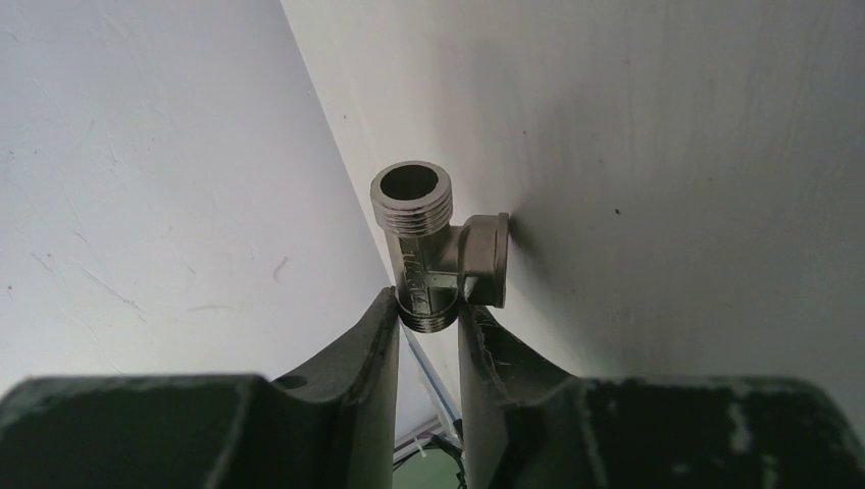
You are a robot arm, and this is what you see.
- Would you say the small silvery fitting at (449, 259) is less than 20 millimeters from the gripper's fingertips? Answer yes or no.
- No.
